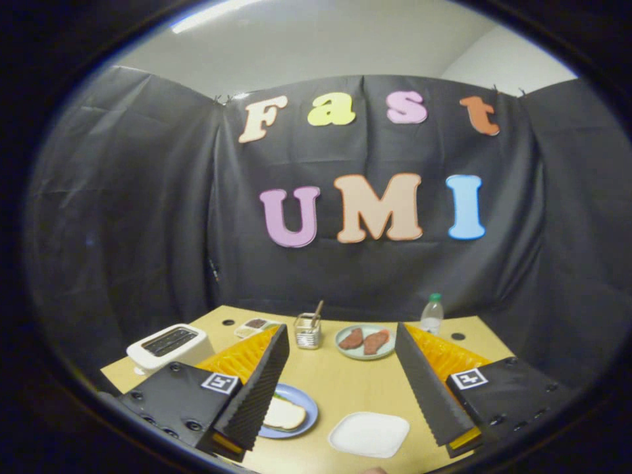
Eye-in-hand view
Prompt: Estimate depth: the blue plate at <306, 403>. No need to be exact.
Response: Approximately 32 centimetres

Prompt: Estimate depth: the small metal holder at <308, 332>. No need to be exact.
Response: Approximately 59 centimetres

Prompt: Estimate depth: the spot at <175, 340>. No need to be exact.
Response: Approximately 36 centimetres

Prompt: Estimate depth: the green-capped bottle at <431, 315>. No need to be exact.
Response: Approximately 47 centimetres

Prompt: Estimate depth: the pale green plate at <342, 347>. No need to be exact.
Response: Approximately 57 centimetres

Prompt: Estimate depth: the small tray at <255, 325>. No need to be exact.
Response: Approximately 71 centimetres

